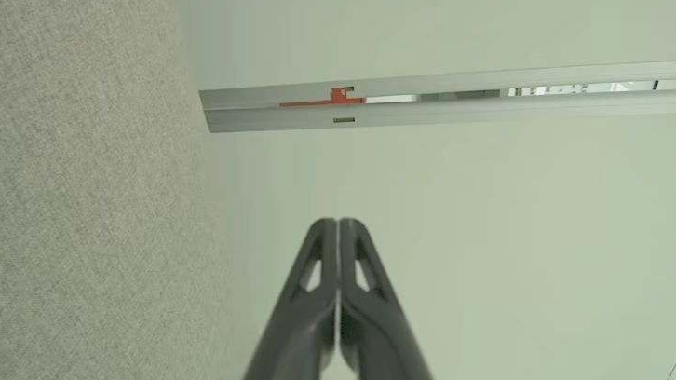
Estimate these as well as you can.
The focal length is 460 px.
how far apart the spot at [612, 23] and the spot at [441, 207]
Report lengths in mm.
approximately 382 mm

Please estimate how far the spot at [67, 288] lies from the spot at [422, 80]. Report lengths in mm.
approximately 618 mm

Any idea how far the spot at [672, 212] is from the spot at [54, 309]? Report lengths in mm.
approximately 966 mm

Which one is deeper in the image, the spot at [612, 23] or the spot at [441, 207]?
the spot at [441, 207]

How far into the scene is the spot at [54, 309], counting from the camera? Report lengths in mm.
approximately 203 mm

